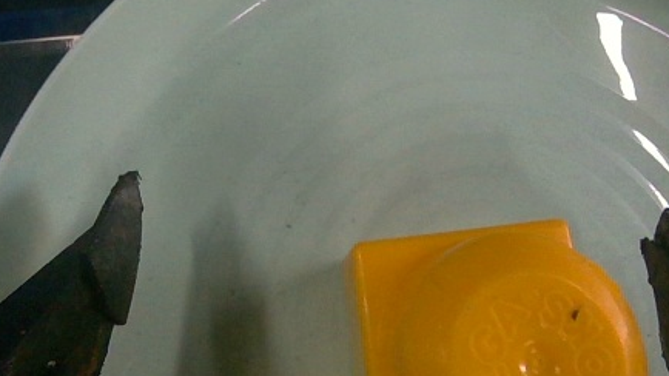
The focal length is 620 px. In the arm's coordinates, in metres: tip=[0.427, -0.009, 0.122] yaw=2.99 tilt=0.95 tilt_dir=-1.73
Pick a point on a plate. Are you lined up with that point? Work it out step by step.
Plate: pixel (438, 45)
Going straight down, the gripper lands at: (388, 243)
Offset right in the picture ~ 0.017 m
Offset up in the picture ~ 0.049 m
Picture right, in the arm's axes = (cos(yaw), sin(yaw)) = (cos(2.99), sin(2.99)) = (-0.989, 0.151)
Picture up, in the arm's axes = (-sin(yaw), cos(yaw)) = (-0.151, -0.989)
Move = offset right * picture right + offset up * picture up = 0.017 * (-0.989, 0.151) + 0.049 * (-0.151, -0.989) = (-0.024, -0.046) m
Goal = tip + move = (0.427, -0.009) + (-0.024, -0.046) = (0.403, -0.055) m
Distance to move = sqrt((-0.024)**2 + (-0.046)**2) = 0.052 m
Lined up (within 0.02 m)? 0.052 >= 0.02, so no
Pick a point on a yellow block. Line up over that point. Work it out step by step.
Yellow block: pixel (503, 350)
Going straight down, the gripper lands at: (388, 243)
Offset right in the picture ~ 0.012 m
Offset up in the picture ~ -0.017 m
Picture right, in the arm's axes = (cos(yaw), sin(yaw)) = (cos(2.99), sin(2.99)) = (-0.989, 0.151)
Picture up, in the arm's axes = (-sin(yaw), cos(yaw)) = (-0.151, -0.989)
Move = offset right * picture right + offset up * picture up = 0.012 * (-0.989, 0.151) + (-0.017) * (-0.151, -0.989) = (-0.009, 0.019) m
Goal = tip + move = (0.427, -0.009) + (-0.009, 0.019) = (0.418, 0.010) m
Distance to move = sqrt((-0.009)**2 + 0.019**2) = 0.021 m
Already lined up (within 0.02 m)? 0.021 >= 0.02, so no
